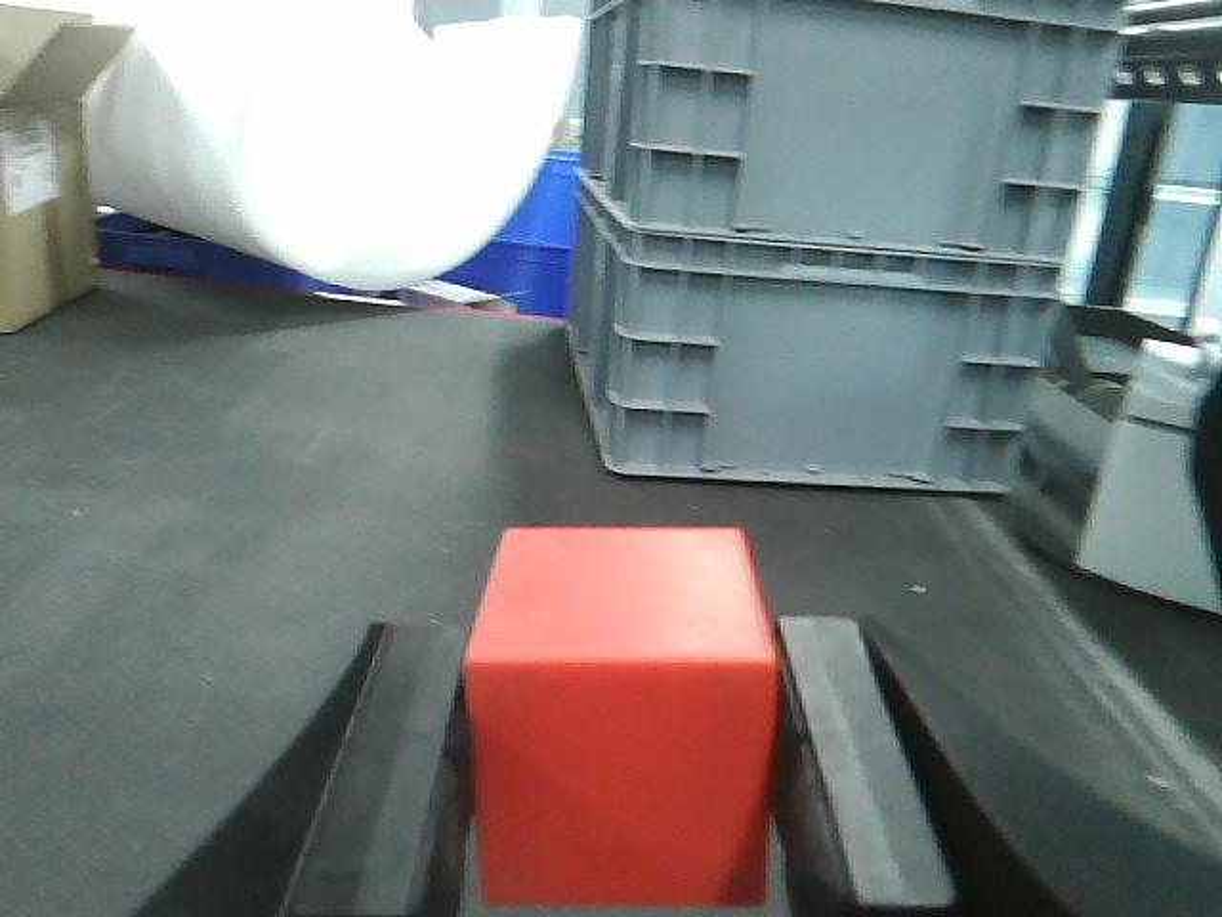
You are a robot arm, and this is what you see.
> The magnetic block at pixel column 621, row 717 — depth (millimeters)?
~99 millimeters
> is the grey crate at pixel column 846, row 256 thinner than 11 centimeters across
No
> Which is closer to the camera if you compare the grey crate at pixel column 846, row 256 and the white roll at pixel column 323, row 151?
The grey crate
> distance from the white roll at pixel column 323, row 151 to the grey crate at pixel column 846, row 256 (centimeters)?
~69.5 centimeters
